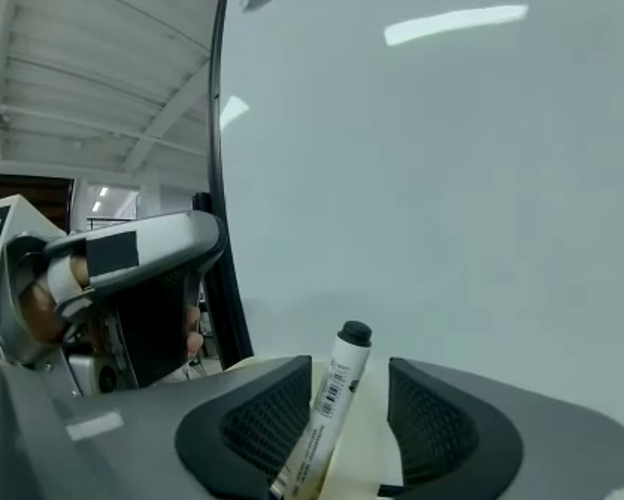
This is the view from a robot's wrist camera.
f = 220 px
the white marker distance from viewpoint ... 0.09 metres
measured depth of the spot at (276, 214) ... 0.18 metres
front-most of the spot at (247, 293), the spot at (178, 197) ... the spot at (247, 293)
